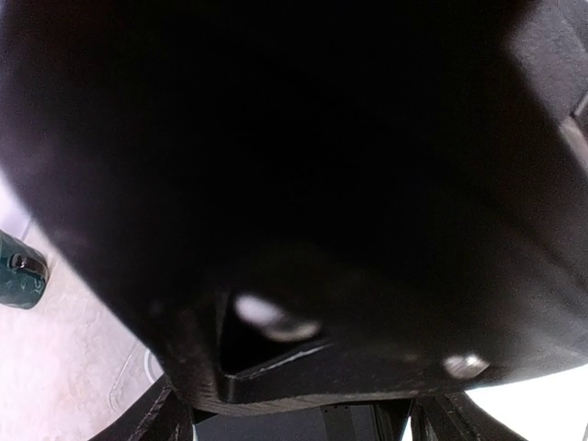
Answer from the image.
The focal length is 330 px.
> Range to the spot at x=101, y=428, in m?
It's about 0.243 m away.
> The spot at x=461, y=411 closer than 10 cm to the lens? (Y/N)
Y.
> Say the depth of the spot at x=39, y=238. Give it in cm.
Maybe 35.8 cm.
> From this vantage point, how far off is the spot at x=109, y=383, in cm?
That's 26.2 cm.
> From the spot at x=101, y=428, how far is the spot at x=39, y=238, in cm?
27.2 cm
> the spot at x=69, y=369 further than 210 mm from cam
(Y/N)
Y.
